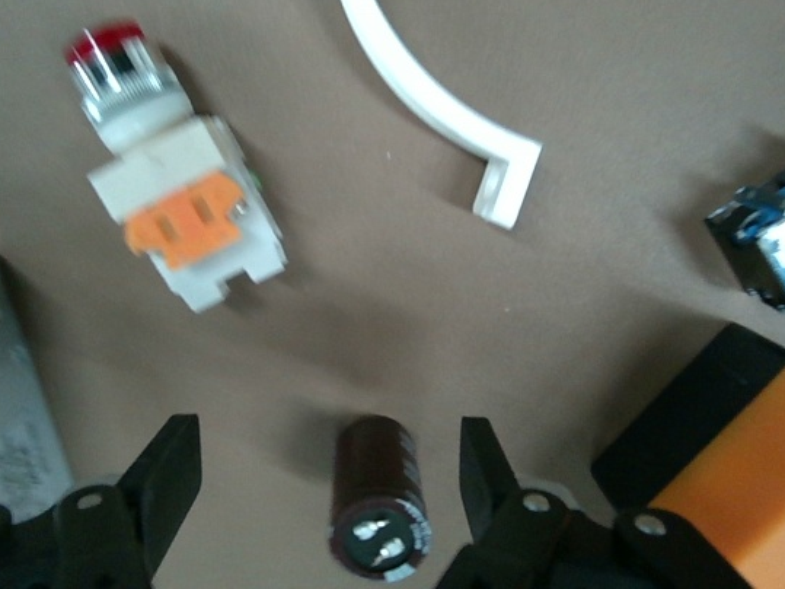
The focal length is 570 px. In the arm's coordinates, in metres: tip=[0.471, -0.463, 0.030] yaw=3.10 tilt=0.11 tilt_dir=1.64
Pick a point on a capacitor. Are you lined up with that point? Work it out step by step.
Capacitor: at (375, 496)
Where the gripper would land: (334, 399)
Gap right in the image ~ 0.013 m
Gap up in the image ~ -0.011 m
Image right, in the arm's axes = (cos(yaw), sin(yaw)) = (cos(3.10), sin(3.10)) = (-0.999, 0.042)
Image up, in the arm's axes = (-sin(yaw), cos(yaw)) = (-0.042, -0.999)
Move = gap right * image right + gap up * image up = 0.013 * (-0.999, 0.042) + (-0.011) * (-0.042, -0.999) = (-0.013, 0.012) m
Target = tip + move = (0.471, -0.463) + (-0.013, 0.012) = (0.458, -0.451) m
Distance to move = sqrt((-0.013)**2 + 0.012**2) = 0.018 m
Lined up (within 0.02 m)? 0.018 < 0.02, so yes
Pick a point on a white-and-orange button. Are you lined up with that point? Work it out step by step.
White-and-orange button: at (174, 188)
Where the gripper would land: (334, 399)
Gap right in the image ~ -0.040 m
Gap up in the image ~ 0.078 m
Image right, in the arm's axes = (cos(yaw), sin(yaw)) = (cos(3.10), sin(3.10)) = (-0.999, 0.042)
Image up, in the arm's axes = (-sin(yaw), cos(yaw)) = (-0.042, -0.999)
Move = gap right * image right + gap up * image up = -0.040 * (-0.999, 0.042) + 0.078 * (-0.042, -0.999) = (0.037, -0.080) m
Target = tip + move = (0.471, -0.463) + (0.037, -0.080) = (0.508, -0.543) m
Distance to move = sqrt(0.037**2 + (-0.080)**2) = 0.088 m
Lined up (within 0.02 m)? 0.088 >= 0.02, so no
